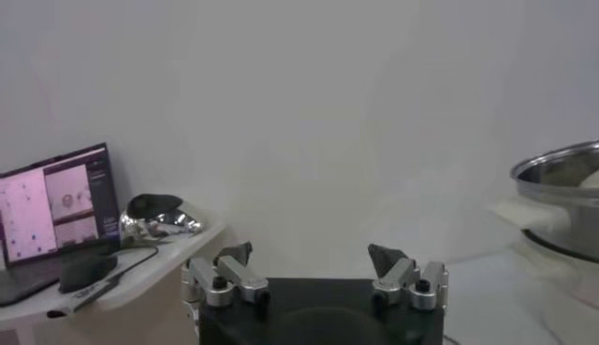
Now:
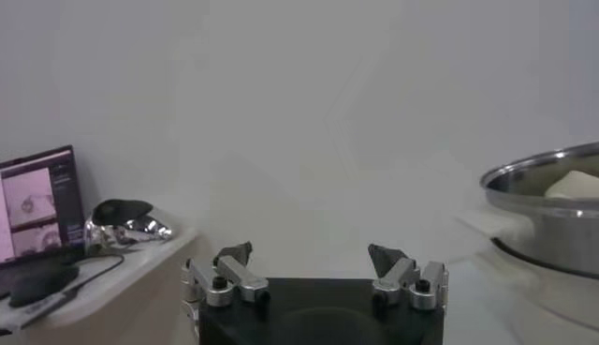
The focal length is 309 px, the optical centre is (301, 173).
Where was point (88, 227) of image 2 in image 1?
[122, 220]
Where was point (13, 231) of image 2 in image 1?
[55, 223]
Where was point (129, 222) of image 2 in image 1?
[160, 216]
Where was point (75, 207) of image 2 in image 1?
[110, 201]
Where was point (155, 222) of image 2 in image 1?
[185, 216]
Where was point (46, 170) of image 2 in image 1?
[83, 166]
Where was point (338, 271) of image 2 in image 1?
[362, 264]
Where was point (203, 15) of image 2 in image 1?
[228, 13]
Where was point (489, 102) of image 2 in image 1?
[519, 93]
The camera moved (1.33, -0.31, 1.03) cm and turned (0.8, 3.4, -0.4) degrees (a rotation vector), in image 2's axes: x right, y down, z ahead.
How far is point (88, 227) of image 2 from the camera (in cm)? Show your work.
In image 1: (122, 220)
Lens distortion: small
Corrected for the turn = (122, 220) rotated by (-0.8, -3.4, 0.4) degrees = (96, 225)
Parallax in x = 96 - 88 = 8 px, too small to triangulate
Estimated depth ≈ 66.2 cm
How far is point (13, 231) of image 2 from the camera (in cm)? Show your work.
In image 1: (55, 223)
Lens distortion: small
Corrected for the turn = (55, 223) rotated by (-0.8, -3.4, 0.4) degrees = (22, 228)
Parallax in x = 22 - 13 = 9 px, too small to triangulate
Estimated depth ≈ 72.9 cm
